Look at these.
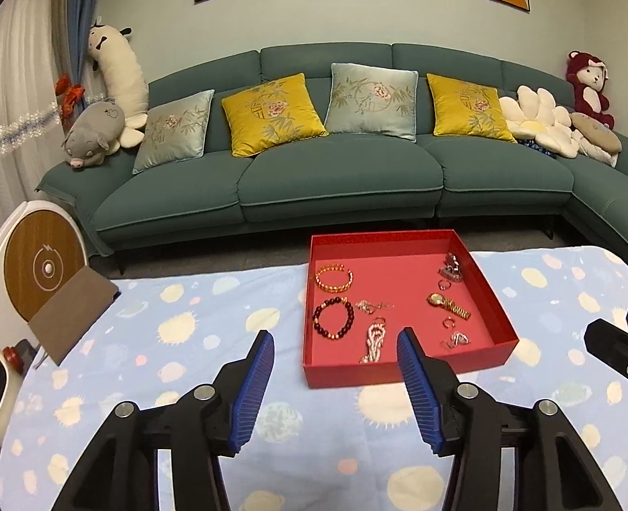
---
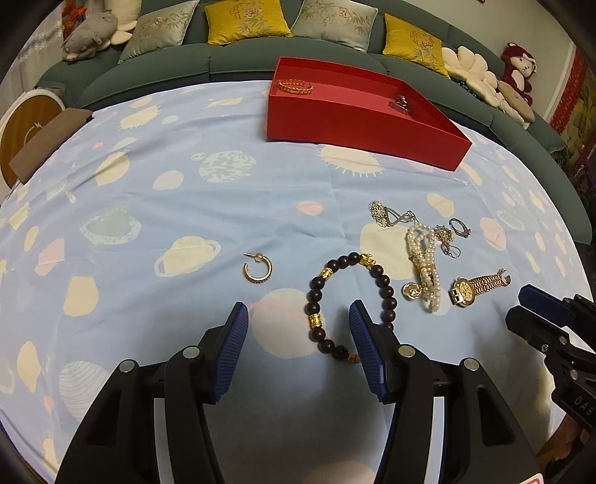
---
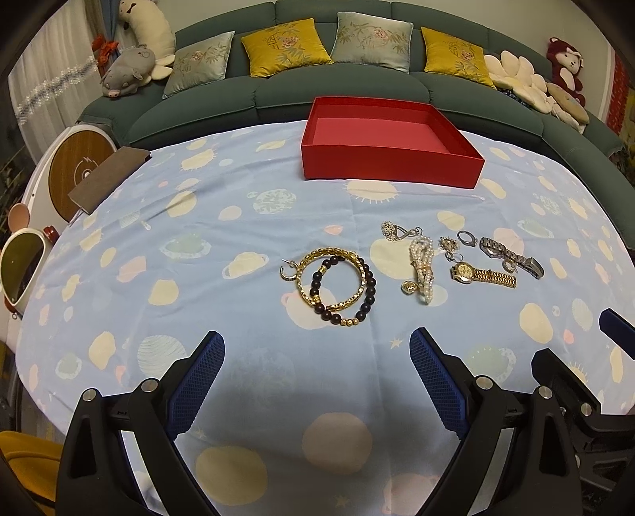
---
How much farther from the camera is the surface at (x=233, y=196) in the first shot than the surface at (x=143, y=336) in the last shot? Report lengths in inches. 29.7 inches
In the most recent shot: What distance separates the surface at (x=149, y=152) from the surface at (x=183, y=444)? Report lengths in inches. around 23.1 inches
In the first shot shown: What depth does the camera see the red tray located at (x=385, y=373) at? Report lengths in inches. around 10.6 inches
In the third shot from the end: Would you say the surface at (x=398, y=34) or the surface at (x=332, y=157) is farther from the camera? the surface at (x=398, y=34)
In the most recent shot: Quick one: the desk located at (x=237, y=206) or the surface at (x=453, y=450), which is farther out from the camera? the desk located at (x=237, y=206)
